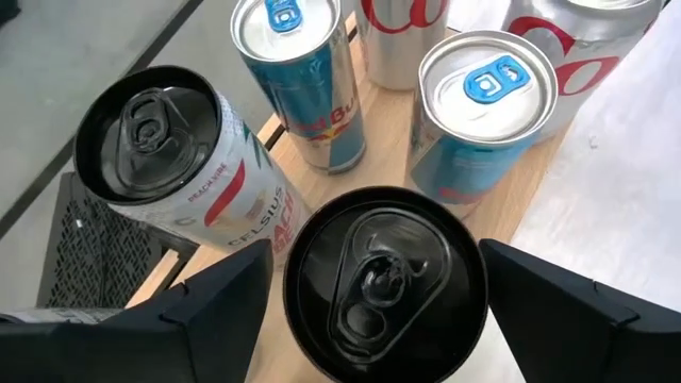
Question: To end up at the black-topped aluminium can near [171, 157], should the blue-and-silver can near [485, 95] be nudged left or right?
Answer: left

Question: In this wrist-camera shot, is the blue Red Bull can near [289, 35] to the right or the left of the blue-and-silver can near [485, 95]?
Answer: left

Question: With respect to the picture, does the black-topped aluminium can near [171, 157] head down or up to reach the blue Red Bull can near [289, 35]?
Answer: up

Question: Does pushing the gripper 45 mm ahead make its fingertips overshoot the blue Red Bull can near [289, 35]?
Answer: no

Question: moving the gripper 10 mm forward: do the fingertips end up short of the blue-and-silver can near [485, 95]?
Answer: yes

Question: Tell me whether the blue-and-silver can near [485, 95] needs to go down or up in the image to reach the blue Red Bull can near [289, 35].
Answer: up

